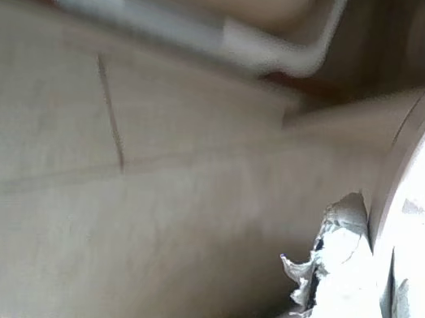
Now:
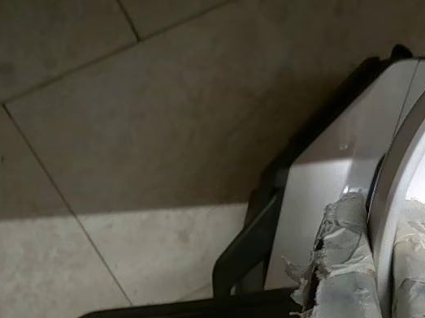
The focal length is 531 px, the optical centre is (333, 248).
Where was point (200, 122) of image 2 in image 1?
[159, 254]
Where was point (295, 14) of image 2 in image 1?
[278, 176]
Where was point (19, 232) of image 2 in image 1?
out of view
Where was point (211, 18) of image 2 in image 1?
[199, 162]
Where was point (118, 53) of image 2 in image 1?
[98, 172]
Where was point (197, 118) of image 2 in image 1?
[157, 250]
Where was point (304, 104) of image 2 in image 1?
[265, 258]
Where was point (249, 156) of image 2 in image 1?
[199, 297]
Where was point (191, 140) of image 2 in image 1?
[145, 269]
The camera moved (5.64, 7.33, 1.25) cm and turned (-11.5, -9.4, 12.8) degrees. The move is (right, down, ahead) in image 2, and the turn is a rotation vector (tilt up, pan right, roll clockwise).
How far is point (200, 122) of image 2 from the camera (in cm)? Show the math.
In image 1: (159, 254)
Lens distortion: small
Without the rotation = (159, 254) rotated by (11.5, 9.4, -12.8) degrees = (243, 177)
Parallax in y = 177 - 122 = 55 px
Pixels from centre = 177 - 248 = -71 px
Depth = (focal length * move down - pixels from centre * move ahead) / parallax = (531 * 7.33 - (-71) * 1.25) / 55 = (3892.23 - (-88.75)) / 55 = 3980.98 / 55 = 72.4 cm
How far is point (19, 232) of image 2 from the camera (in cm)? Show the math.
In image 1: out of view, so can't triangulate
Estimated depth ~ 68.9 cm
